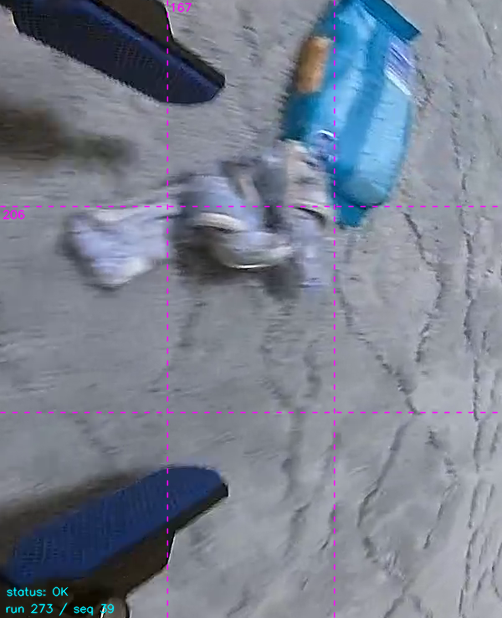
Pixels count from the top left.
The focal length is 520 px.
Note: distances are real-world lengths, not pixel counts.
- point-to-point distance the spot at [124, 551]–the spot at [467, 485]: 216 mm
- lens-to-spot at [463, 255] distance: 239 mm
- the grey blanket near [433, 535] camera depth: 226 mm
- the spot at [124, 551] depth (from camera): 80 mm
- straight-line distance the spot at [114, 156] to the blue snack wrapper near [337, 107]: 79 mm
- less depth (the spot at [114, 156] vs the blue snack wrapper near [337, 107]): the spot at [114, 156]
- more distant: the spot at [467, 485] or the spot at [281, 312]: the spot at [467, 485]
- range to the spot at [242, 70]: 165 mm
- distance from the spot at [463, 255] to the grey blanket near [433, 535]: 141 mm
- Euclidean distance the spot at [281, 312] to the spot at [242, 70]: 85 mm
